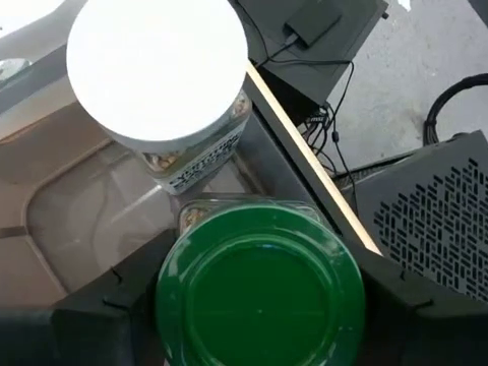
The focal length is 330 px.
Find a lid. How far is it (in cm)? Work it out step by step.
Position in the image: (157, 60)
Endpoints: (68, 76), (244, 76)
Size in the image = 244 - 68 = 176 px
True size ≈ 4.3 cm
Distance = focal length × true size / size in the image = 330 × 4.3 / 176 = 8.1 cm
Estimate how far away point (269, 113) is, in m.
0.18
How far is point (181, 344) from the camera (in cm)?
6.5
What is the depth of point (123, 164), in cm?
20.9
